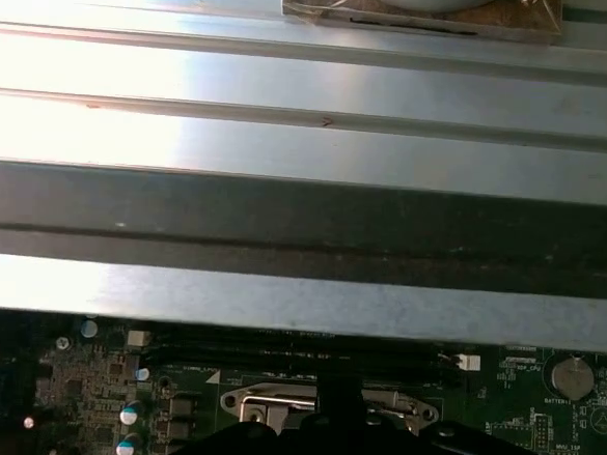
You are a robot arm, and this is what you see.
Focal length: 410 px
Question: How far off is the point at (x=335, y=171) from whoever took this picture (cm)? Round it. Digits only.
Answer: 23

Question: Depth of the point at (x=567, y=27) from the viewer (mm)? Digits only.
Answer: 239

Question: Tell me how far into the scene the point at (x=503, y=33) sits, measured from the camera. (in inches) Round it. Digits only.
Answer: 9

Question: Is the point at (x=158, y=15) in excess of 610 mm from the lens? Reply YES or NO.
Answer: NO

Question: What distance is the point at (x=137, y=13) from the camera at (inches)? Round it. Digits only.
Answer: 10

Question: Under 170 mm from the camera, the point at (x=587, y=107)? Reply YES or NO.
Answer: NO

